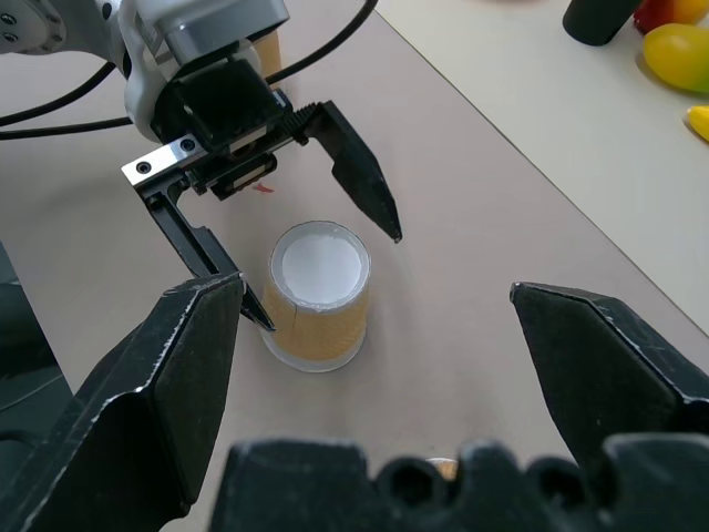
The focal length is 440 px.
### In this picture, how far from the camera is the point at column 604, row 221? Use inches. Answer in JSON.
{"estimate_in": 14.3}

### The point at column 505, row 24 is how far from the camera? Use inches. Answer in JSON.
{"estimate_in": 18.8}

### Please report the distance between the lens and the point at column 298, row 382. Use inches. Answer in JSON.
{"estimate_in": 10.7}

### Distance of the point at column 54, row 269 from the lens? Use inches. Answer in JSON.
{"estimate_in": 11.0}

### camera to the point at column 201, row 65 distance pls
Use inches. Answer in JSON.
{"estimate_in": 6.4}

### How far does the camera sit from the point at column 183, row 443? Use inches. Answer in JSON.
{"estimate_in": 2.6}

